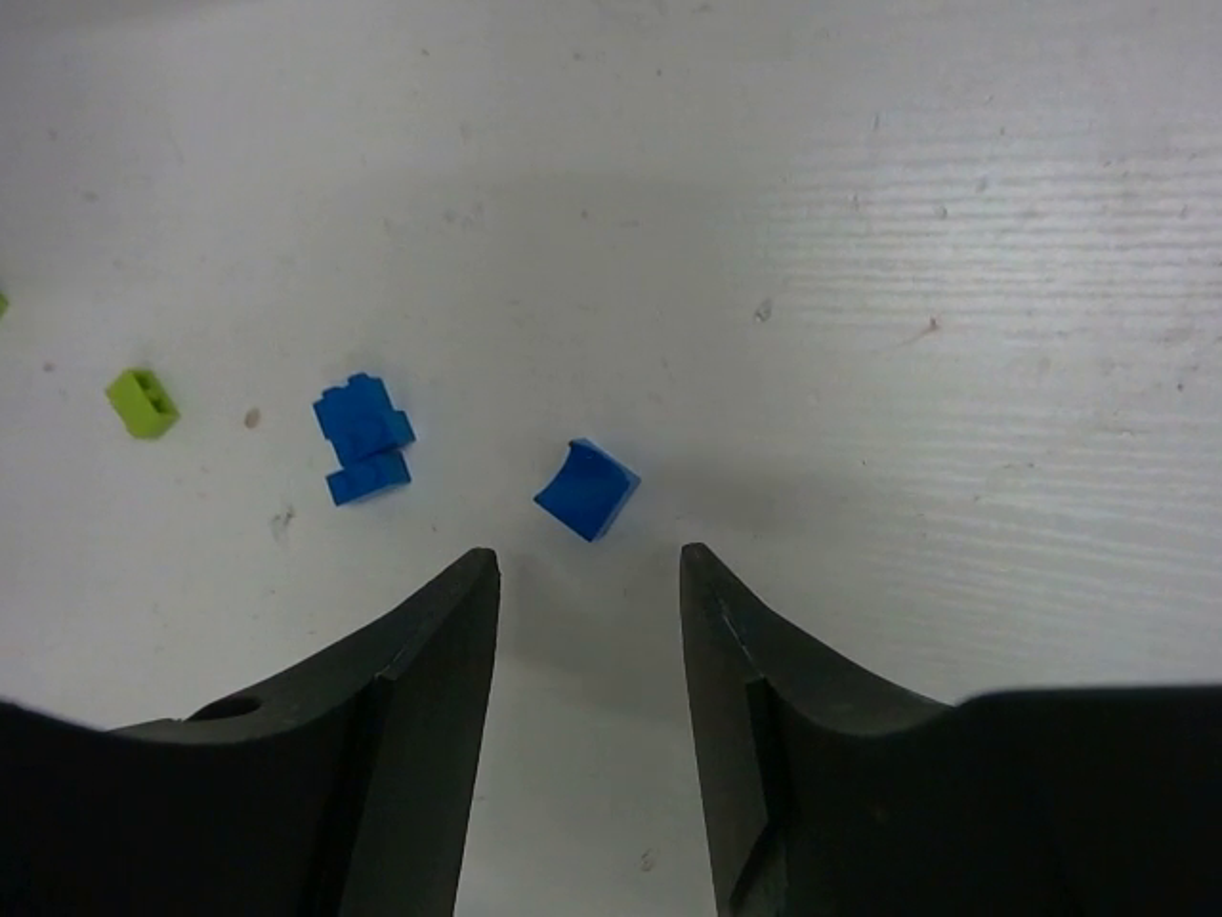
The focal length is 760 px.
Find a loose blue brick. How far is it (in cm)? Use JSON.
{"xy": [587, 490], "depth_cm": 16.3}
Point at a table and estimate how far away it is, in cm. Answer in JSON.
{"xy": [860, 230], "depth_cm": 14.8}
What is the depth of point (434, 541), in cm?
18.0
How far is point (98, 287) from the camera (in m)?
0.203
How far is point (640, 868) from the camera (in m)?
0.171
